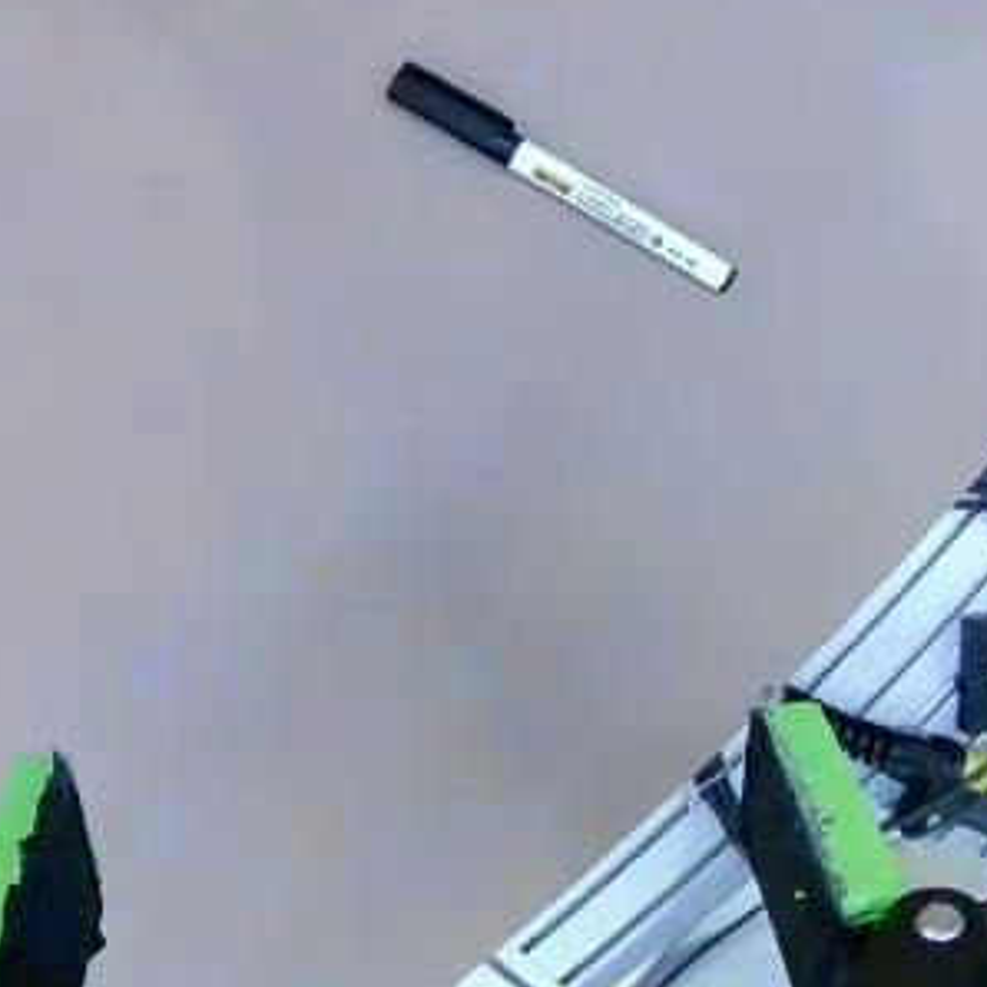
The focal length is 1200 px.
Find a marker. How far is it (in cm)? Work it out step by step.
Pixel: (422, 91)
Edge pixels: (394, 75), (733, 277)
Size in the image = √((733 − 394)² + (277 − 75)²) = 395 px
Real size ≈ 13.7 cm
Depth = focal length × real size ÷ size in the image = 1200 × 13.7 ÷ 395 = 41.6 cm
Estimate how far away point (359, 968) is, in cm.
44.2
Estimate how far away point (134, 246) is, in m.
0.435
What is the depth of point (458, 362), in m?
0.422
